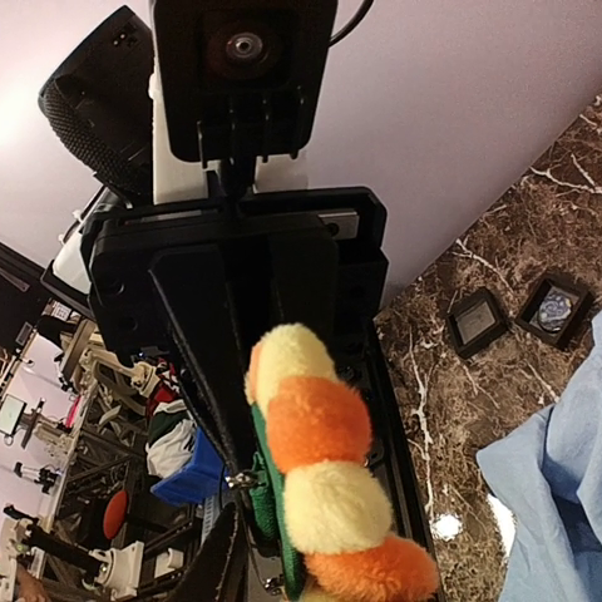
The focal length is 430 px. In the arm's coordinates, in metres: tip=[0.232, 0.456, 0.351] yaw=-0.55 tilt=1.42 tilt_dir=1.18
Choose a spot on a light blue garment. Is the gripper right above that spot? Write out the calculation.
Light blue garment: at (601, 475)
Where the gripper would land: (584, 581)
Gap right in the picture ≈ 0.040 m
Gap up in the picture ≈ 0.059 m
Picture right, in the arm's axes = (cos(yaw), sin(yaw)) = (cos(-0.55), sin(-0.55)) = (0.853, -0.523)
Picture up, in the arm's axes = (-sin(yaw), cos(yaw)) = (0.523, 0.853)
Move = gap right × picture right + gap up × picture up = 0.040 × (0.853, -0.523) + 0.059 × (0.523, 0.853) = (0.065, 0.029) m
New position = tip + move = (0.232, 0.456) + (0.065, 0.029) = (0.297, 0.485) m
Length of the move = √(0.065² + 0.029²) = 0.071 m
Lined up (within 0.02 m)? 0.071 ≥ 0.02, so no
